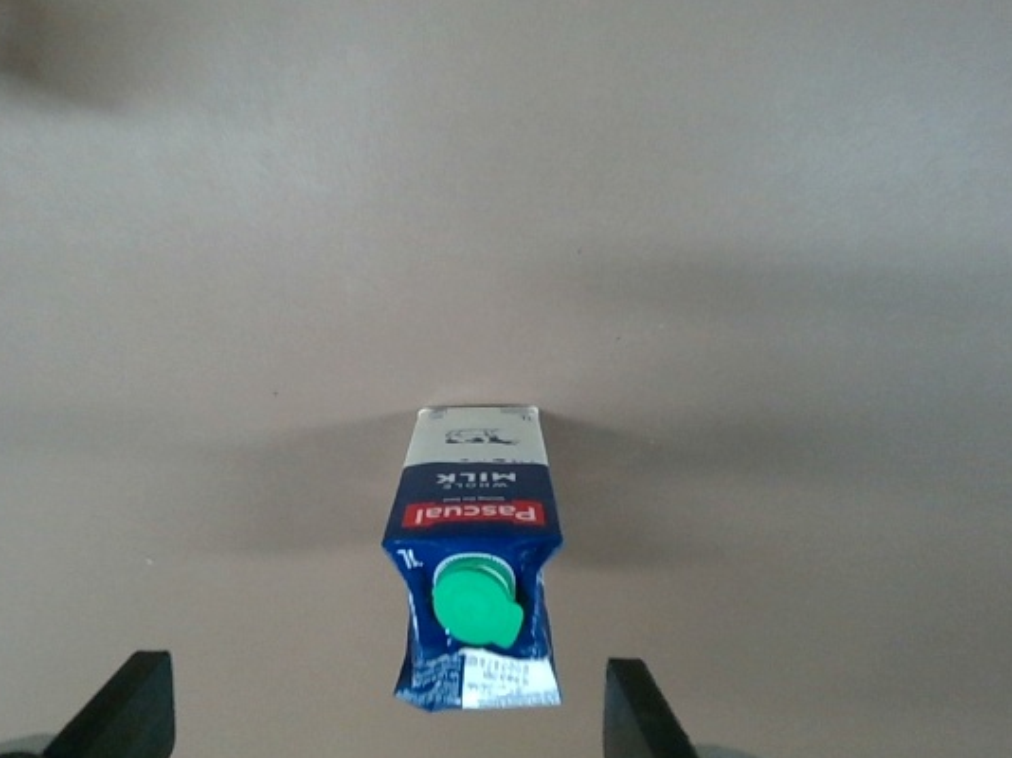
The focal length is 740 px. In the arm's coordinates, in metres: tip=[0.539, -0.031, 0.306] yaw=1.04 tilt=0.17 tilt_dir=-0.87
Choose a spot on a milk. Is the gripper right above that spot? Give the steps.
Milk: at (472, 558)
Going straight down, the gripper lands at: (447, 398)
Offset right in the picture ≈ 0.017 m
Offset up in the picture ≈ -0.020 m
Picture right, in the arm's axes = (cos(yaw), sin(yaw)) = (cos(1.04), sin(1.04)) = (0.506, 0.862)
Picture up, in the arm's axes = (-sin(yaw), cos(yaw)) = (-0.862, 0.506)
Move = offset right · picture right + offset up · picture up = 0.017 · (0.506, 0.862) + (-0.020) · (-0.862, 0.506) = (0.026, 0.005) m
Goal = tip + move = (0.539, -0.031) + (0.026, 0.005) = (0.565, -0.026) m
Length of the move = √(0.026² + 0.005²) = 0.026 m
Lined up (within 0.02 m)? 0.026 ≥ 0.02, so no
